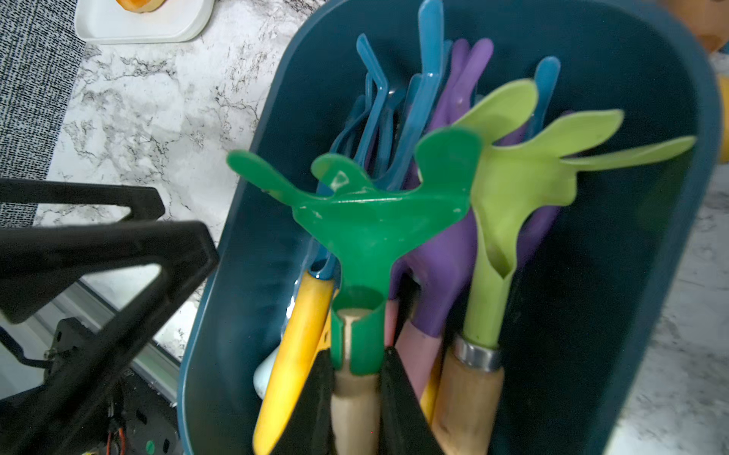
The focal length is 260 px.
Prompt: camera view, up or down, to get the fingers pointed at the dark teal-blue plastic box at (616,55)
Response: That's a move up.

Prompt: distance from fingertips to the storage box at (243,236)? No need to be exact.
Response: Something like 8 centimeters.

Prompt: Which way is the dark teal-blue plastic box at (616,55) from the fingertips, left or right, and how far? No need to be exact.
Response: About 10 centimeters to the right.

